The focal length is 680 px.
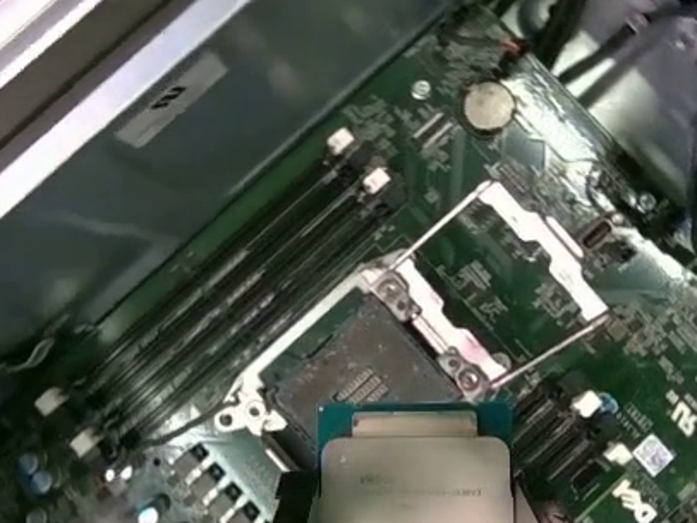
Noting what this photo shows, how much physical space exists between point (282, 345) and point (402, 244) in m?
0.06

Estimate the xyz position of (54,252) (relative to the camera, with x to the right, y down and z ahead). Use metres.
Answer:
(-0.082, -0.003, 0.193)

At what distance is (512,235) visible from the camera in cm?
27.0

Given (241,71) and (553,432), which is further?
(553,432)

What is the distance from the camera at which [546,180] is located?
27.0cm

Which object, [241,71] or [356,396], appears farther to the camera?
[356,396]

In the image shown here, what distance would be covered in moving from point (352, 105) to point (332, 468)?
0.538 ft

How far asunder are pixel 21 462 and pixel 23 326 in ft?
0.25

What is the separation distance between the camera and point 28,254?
0.18 meters

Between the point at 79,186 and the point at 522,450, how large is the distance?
0.19 m

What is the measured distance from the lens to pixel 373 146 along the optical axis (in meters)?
0.27

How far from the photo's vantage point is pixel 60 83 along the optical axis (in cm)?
12.6

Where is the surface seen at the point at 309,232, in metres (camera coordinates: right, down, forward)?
(-0.015, -0.012, 0.271)

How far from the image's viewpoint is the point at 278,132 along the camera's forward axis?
25.2 centimetres

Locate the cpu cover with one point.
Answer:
(517,261)

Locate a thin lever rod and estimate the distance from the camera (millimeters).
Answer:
[553,352], 268 millimeters

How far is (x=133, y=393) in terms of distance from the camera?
0.900 ft

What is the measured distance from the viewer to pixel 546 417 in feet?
0.86

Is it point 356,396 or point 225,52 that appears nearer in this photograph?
point 225,52
